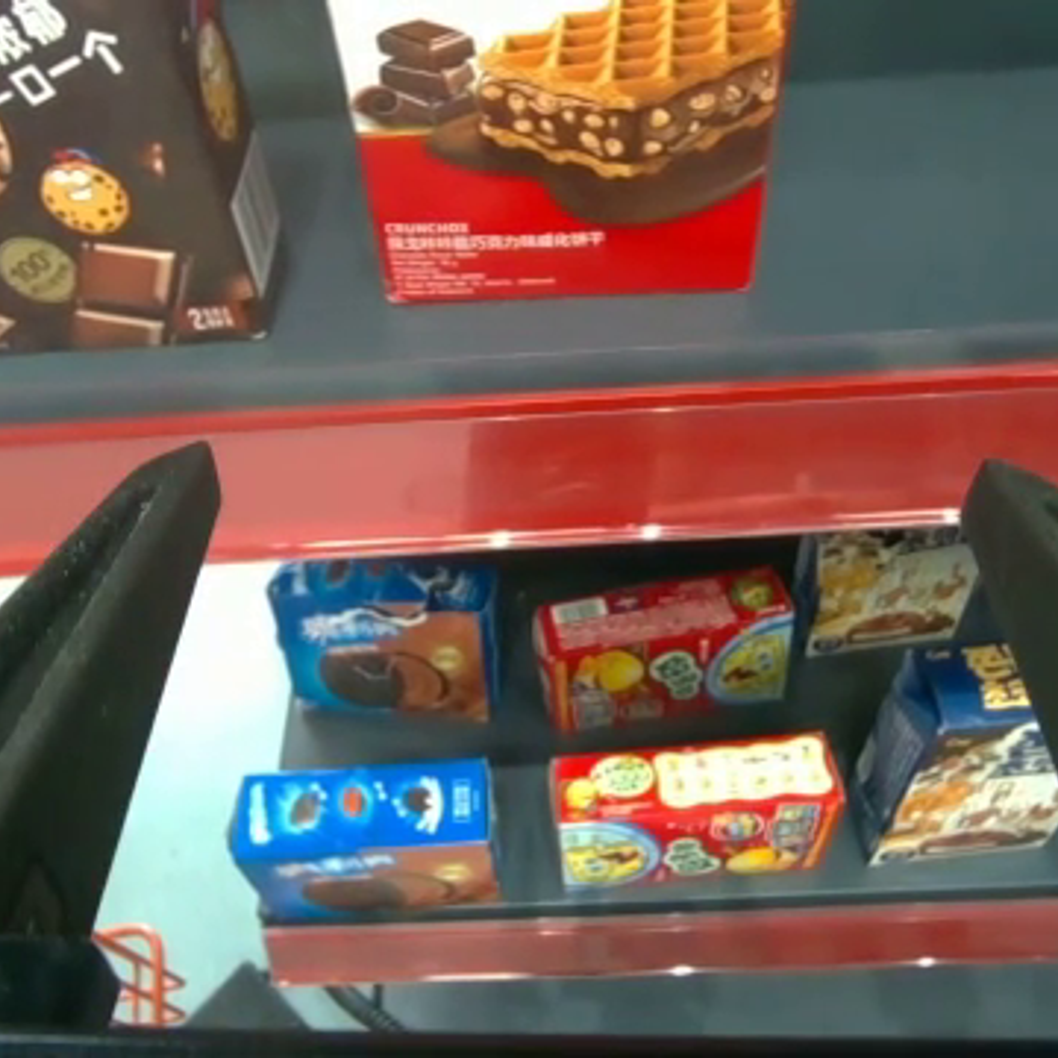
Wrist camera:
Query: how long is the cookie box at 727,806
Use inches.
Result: 5.1
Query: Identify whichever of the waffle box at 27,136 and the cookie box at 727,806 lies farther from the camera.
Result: cookie box
